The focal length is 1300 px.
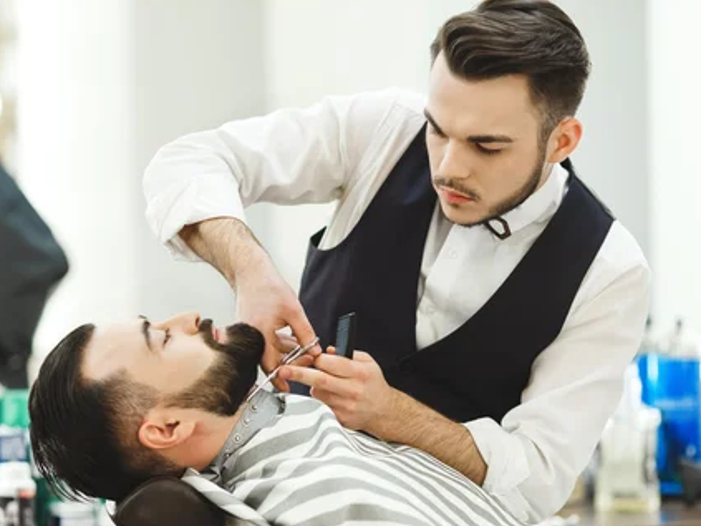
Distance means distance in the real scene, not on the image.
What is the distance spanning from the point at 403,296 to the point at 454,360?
135mm

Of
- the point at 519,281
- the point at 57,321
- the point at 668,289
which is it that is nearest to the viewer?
the point at 519,281

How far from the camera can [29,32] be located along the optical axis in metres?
2.88

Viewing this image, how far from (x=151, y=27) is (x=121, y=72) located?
123 mm

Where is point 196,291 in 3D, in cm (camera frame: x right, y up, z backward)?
(-35, -6, -296)

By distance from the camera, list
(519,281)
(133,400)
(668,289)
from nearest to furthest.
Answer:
(133,400), (519,281), (668,289)

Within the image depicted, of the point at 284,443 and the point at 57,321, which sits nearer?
the point at 284,443

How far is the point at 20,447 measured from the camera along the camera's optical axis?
266cm

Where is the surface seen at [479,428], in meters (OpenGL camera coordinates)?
(0.20, -0.26, -2.00)

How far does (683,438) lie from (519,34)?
4.62 feet

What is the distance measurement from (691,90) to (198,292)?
1.43 metres

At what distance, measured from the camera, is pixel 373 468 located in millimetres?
1763

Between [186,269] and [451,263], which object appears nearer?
[451,263]

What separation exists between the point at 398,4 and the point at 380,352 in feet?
4.45

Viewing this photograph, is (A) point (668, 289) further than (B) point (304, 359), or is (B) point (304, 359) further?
(A) point (668, 289)

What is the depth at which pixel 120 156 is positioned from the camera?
2.93m

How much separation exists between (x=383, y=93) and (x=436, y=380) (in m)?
0.51

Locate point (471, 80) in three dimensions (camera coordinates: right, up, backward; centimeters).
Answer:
(18, 27, -196)

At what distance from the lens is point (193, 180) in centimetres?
205

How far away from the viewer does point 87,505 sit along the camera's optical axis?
2.63 m

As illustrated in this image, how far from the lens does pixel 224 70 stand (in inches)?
118

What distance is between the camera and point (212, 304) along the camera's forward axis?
117 inches

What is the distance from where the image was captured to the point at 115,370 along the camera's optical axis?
5.84 ft
